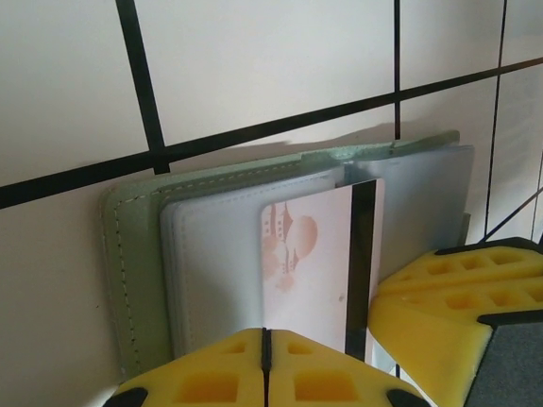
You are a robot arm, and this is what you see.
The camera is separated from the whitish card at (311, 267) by 112 mm.
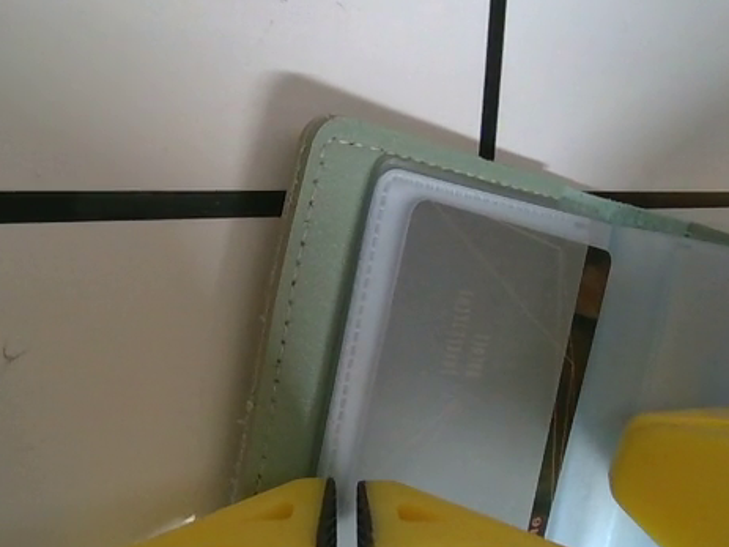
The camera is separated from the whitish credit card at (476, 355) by 109 mm.
